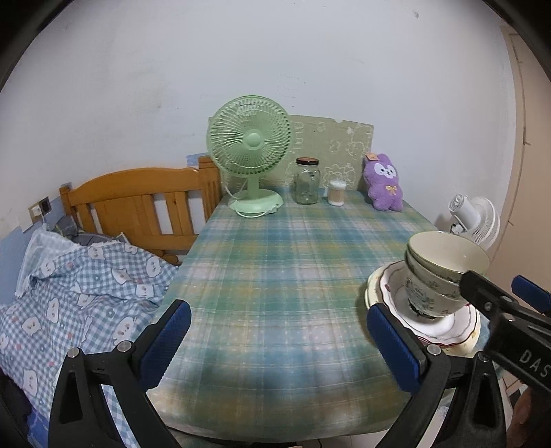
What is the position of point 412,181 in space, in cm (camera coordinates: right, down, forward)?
(57.1, -25.0, 73.8)

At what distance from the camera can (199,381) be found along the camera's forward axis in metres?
0.194

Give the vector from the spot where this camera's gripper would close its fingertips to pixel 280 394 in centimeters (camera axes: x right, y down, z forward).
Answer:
(0.4, 13.3, 5.7)

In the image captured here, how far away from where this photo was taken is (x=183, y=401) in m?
0.167

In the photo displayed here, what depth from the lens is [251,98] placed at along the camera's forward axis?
41.4cm

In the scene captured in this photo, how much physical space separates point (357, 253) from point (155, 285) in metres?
0.639

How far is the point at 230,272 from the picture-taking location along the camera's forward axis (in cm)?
37.0

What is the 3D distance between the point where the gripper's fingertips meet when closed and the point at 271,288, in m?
0.212

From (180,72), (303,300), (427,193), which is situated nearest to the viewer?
(303,300)

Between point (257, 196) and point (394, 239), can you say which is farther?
point (257, 196)

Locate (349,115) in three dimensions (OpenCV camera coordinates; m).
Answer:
(0.254, -0.441, 0.623)

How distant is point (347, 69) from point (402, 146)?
0.364 meters

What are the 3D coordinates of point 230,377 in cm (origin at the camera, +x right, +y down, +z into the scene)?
(-5.4, 15.8, 20.3)

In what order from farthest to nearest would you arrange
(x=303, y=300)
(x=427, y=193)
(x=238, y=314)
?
(x=427, y=193)
(x=303, y=300)
(x=238, y=314)

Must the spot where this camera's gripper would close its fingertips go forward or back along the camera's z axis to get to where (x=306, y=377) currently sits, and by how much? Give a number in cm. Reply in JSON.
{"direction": "forward", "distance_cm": 7.5}

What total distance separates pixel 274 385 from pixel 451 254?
30.2 centimetres

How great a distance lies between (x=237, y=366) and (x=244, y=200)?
49.3 centimetres

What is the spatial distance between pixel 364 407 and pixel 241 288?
0.836 feet

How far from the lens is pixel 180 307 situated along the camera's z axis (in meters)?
0.094

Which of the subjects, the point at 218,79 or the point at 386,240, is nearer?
the point at 386,240

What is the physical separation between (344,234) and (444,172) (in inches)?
27.45

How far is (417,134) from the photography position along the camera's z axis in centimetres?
63.7

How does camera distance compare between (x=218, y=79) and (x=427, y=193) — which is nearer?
(x=218, y=79)

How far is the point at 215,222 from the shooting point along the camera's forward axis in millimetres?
542

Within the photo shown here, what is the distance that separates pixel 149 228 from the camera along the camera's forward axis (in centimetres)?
80.6

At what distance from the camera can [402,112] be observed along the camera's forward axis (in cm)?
59.6

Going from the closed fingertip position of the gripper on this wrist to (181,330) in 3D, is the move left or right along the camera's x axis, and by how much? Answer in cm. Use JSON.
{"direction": "left", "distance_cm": 4.8}
